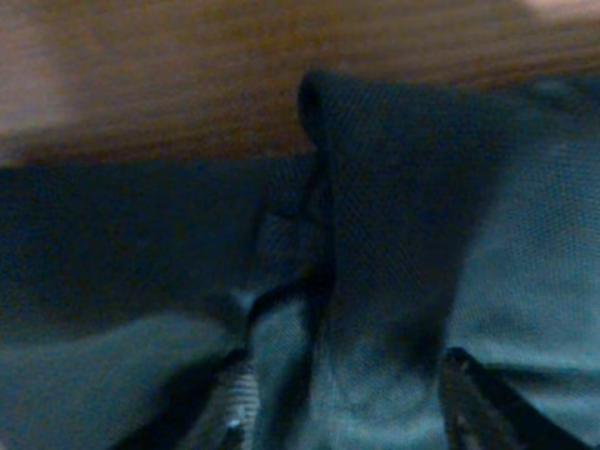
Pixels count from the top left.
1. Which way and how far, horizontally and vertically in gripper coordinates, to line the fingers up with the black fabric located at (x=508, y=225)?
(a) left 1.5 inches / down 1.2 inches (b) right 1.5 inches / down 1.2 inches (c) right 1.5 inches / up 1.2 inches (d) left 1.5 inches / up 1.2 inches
(c)
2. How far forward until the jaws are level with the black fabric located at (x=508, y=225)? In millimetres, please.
13 millimetres
